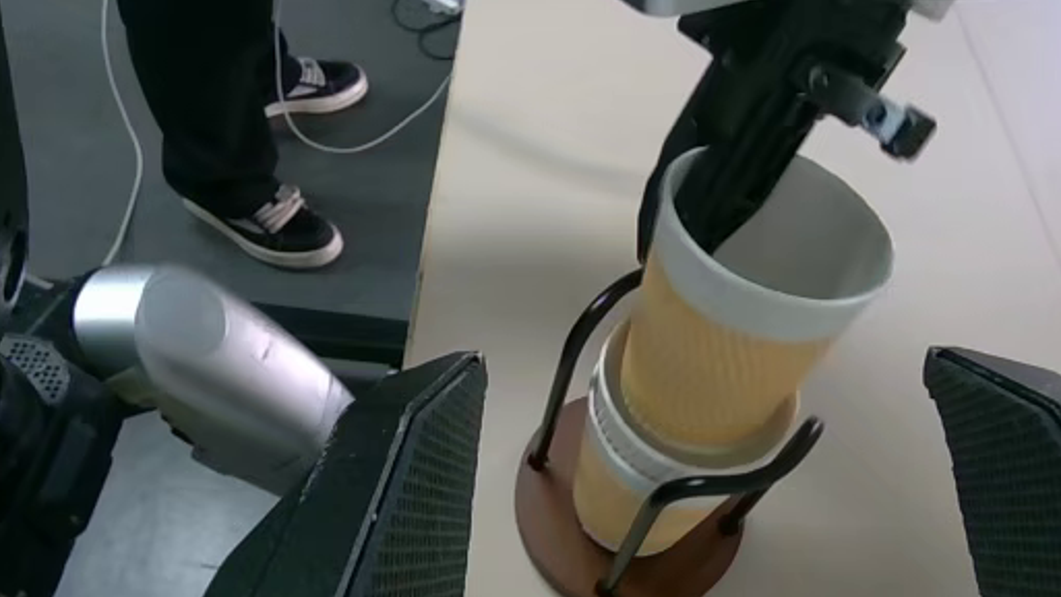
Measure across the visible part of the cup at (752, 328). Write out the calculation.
Actual size ~ 9.0 cm
Edges: (725, 446), (792, 162)
Apparent size = sqrt((792 - 725)**2 + (446 - 162)**2) = 292 px
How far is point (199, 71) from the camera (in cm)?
98.4
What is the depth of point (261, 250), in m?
1.18
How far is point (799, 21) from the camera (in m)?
0.20
